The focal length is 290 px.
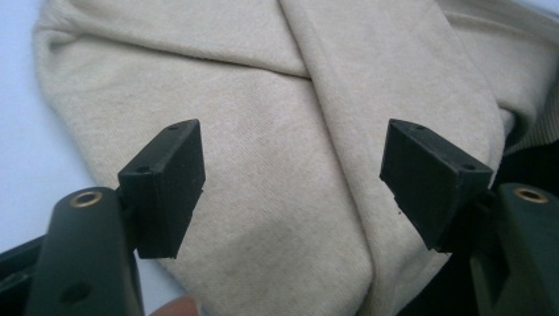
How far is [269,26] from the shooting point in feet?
0.769

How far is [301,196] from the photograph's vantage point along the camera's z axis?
137 millimetres

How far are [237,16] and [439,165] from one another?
0.216 meters

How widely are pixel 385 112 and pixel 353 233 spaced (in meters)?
0.090

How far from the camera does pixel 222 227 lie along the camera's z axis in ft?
0.406

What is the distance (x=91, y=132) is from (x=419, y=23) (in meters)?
0.291

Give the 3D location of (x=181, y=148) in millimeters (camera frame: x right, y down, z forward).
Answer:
(-30, -3, 87)

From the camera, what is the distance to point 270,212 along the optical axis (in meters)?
0.131

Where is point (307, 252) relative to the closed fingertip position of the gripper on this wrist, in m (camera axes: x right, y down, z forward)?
(0.007, 0.044, 0.013)

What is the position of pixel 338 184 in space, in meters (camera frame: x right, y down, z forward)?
(0.029, 0.013, 0.144)

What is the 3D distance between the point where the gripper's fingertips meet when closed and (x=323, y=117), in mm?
75

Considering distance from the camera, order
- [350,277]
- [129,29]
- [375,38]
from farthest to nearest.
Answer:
[375,38], [129,29], [350,277]

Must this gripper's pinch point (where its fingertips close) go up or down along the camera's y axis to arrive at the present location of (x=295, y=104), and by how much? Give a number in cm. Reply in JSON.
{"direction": "up", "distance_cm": 2.9}

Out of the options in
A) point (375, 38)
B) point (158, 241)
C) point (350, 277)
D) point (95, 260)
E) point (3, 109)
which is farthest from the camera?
point (375, 38)

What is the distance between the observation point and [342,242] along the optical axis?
4.94 inches

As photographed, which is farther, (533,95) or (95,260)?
(533,95)

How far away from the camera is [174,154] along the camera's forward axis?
0.082 m

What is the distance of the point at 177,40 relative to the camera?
200mm

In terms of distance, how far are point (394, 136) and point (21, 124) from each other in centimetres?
18.3

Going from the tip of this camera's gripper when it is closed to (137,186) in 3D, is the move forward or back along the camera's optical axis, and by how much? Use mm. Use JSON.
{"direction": "back", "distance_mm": 36}

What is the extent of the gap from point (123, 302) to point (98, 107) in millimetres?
139

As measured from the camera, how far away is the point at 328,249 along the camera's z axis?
12.3 cm

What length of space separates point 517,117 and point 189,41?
0.245m

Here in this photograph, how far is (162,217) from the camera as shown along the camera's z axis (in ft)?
0.245

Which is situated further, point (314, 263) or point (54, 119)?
point (54, 119)

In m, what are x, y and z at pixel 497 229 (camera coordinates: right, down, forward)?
(0.050, 0.016, 0.065)

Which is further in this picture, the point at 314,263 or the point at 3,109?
the point at 3,109
